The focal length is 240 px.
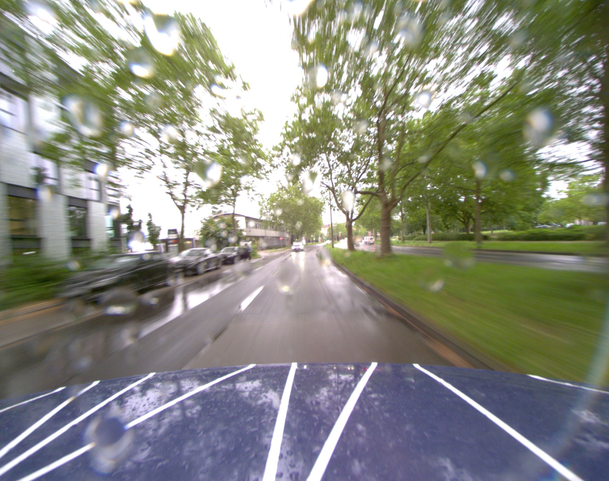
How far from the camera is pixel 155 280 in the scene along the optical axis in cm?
830

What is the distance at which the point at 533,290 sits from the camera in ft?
20.8

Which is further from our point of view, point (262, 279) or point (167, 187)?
point (167, 187)

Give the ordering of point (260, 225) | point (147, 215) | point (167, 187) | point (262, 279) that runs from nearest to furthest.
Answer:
1. point (262, 279)
2. point (167, 187)
3. point (147, 215)
4. point (260, 225)

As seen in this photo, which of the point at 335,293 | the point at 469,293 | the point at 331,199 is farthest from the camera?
the point at 331,199

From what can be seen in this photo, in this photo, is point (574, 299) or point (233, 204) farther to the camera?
point (233, 204)

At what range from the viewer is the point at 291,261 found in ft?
65.0

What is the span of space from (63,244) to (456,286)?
26.1 metres

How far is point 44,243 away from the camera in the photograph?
54.6 feet

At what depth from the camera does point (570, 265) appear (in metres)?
13.5

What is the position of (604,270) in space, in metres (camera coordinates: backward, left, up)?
(-4.09, -4.90, -0.49)

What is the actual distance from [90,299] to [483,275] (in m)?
13.7

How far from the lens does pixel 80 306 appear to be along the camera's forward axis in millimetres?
6008

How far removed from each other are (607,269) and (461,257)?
2001cm

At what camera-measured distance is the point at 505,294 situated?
628cm

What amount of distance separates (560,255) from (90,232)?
3658cm

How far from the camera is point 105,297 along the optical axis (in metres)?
6.23

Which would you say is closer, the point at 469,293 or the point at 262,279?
the point at 469,293

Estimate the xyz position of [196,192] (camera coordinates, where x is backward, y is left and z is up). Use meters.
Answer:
(-20.64, 9.64, 4.25)

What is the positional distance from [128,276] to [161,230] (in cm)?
2031

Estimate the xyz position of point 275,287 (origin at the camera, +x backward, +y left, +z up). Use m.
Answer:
(-8.98, 1.14, -1.79)

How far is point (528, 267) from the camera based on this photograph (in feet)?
43.6

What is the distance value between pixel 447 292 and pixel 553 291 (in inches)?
94.9
